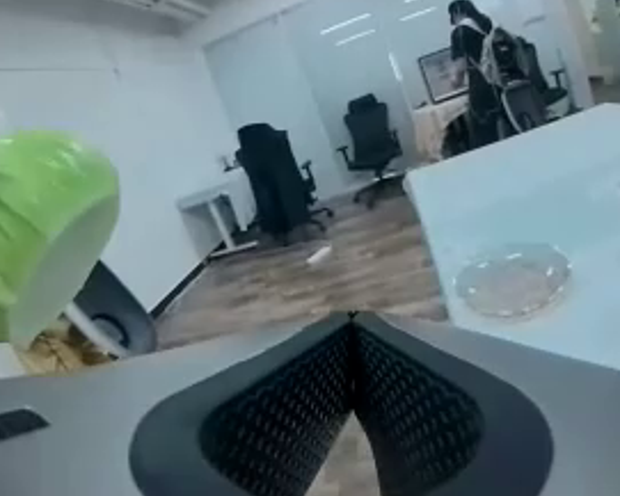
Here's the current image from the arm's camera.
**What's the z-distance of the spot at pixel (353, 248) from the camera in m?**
2.62 m

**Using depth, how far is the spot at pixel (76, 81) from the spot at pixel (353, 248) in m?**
2.59 m

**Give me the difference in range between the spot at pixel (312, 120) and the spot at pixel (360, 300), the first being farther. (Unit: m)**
1.84 m

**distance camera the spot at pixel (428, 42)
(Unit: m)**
3.10 m

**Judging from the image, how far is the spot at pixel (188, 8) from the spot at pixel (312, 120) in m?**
1.90 m

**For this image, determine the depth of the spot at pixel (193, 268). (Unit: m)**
3.36 m

